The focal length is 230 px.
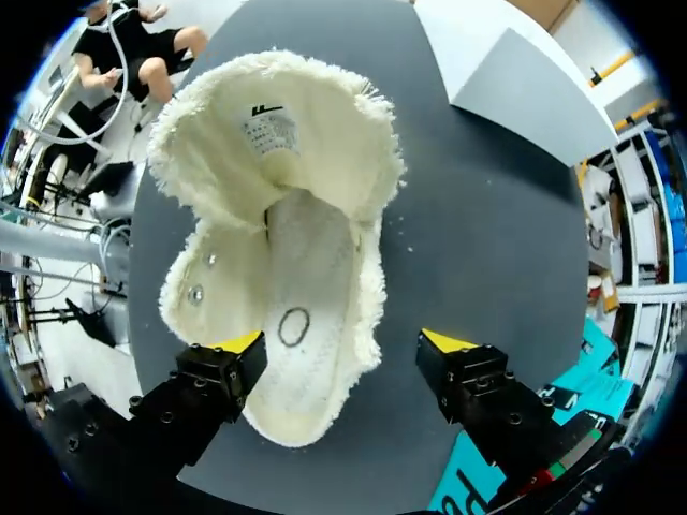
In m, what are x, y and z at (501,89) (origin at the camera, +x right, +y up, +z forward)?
(0.179, 0.187, 0.157)

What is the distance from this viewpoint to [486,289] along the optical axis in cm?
19.3

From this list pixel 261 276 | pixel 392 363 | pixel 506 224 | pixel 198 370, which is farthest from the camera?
pixel 506 224

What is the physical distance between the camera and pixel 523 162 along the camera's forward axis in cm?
21.6

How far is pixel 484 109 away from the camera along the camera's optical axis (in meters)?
0.202

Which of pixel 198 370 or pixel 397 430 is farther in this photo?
pixel 397 430

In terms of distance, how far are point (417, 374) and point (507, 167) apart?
0.841 feet

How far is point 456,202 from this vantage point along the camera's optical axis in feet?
0.650

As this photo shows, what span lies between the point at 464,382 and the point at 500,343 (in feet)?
0.620

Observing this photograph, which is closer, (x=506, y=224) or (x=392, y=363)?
(x=392, y=363)

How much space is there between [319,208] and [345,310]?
8.2 cm

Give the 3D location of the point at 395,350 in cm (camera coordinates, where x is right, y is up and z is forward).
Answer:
(4.5, -8.2, 18.0)

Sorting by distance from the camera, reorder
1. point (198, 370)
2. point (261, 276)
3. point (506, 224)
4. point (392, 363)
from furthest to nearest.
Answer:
point (506, 224), point (392, 363), point (261, 276), point (198, 370)

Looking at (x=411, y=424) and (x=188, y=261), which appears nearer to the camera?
(x=188, y=261)

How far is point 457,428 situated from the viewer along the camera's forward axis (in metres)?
0.178

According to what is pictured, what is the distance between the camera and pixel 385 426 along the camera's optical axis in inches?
6.81

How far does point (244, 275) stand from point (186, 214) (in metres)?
0.108

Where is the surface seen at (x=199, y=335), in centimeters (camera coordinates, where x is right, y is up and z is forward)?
(-7.1, -4.0, 9.1)

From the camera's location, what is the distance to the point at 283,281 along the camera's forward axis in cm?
16.8

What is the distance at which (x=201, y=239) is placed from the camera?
0.281 feet

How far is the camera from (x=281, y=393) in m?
0.154

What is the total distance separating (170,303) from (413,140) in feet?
0.769

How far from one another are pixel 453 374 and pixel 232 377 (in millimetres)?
83
